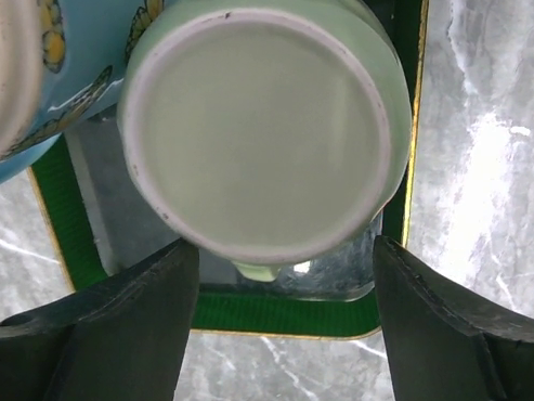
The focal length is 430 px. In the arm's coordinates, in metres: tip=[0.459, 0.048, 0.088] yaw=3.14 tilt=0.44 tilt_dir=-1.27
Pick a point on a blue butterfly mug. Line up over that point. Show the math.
Blue butterfly mug: pixel (11, 35)
Going straight down, the gripper lands at: (311, 167)
Error right in the image ≈ -0.043 m
Error up in the image ≈ 0.075 m
Image right, in the arm's axes = (cos(yaw), sin(yaw)) = (cos(3.14), sin(3.14)) = (-1.000, 0.002)
Image up, in the arm's axes = (-sin(yaw), cos(yaw)) = (-0.002, -1.000)
Move = error right × image right + error up × image up = -0.043 × (-1.000, 0.002) + 0.075 × (-0.002, -1.000) = (0.043, -0.075) m
Target = tip + move = (0.459, 0.048) + (0.043, -0.075) = (0.502, -0.027) m
Length of the move = √(0.043² + (-0.075)²) = 0.086 m
Lined up already (within 0.02 m)? 0.086 ≥ 0.02, so no
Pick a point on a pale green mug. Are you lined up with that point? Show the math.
Pale green mug: pixel (261, 121)
Going straight down, the gripper lands at: (311, 167)
Error right in the image ≈ 0.000 m
Error up in the image ≈ 0.052 m
Image right, in the arm's axes = (cos(yaw), sin(yaw)) = (cos(3.14), sin(3.14)) = (-1.000, 0.002)
Image up, in the arm's axes = (-sin(yaw), cos(yaw)) = (-0.002, -1.000)
Move = error right × image right + error up × image up = 0.000 × (-1.000, 0.002) + 0.052 × (-0.002, -1.000) = (0.000, -0.052) m
Target = tip + move = (0.459, 0.048) + (0.000, -0.052) = (0.459, -0.004) m
Length of the move = √(0.000² + (-0.052)²) = 0.052 m
Lined up (within 0.02 m)? 0.052 ≥ 0.02, so no
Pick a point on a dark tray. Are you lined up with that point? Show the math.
Dark tray: pixel (272, 311)
Going straight down, the gripper lands at: (311, 167)
Error right in the image ≈ -0.022 m
Error up in the image ≈ -0.087 m
Image right, in the arm's axes = (cos(yaw), sin(yaw)) = (cos(3.14), sin(3.14)) = (-1.000, 0.002)
Image up, in the arm's axes = (-sin(yaw), cos(yaw)) = (-0.002, -1.000)
Move = error right × image right + error up × image up = -0.022 × (-1.000, 0.002) + (-0.087) × (-0.002, -1.000) = (0.022, 0.087) m
Target = tip + move = (0.459, 0.048) + (0.022, 0.087) = (0.481, 0.135) m
Length of the move = √(0.022² + 0.087²) = 0.090 m
Lined up (within 0.02 m)? 0.090 ≥ 0.02, so no
